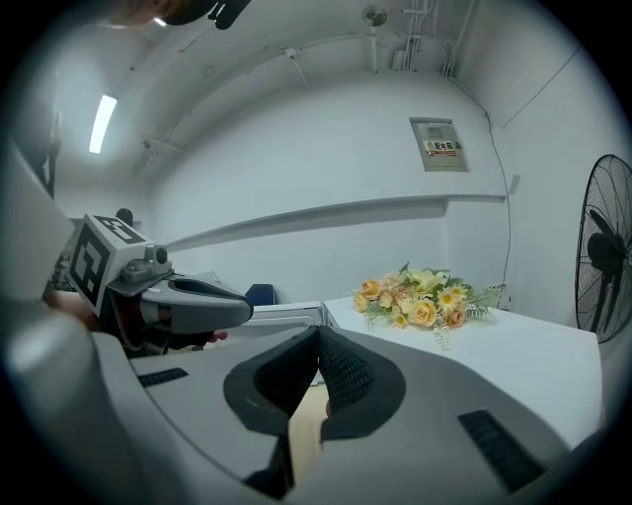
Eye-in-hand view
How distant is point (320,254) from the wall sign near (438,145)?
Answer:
Roughly 1.5 meters.
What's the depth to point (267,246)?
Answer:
Roughly 1.5 meters.
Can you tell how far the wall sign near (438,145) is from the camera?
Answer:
Roughly 0.9 meters.
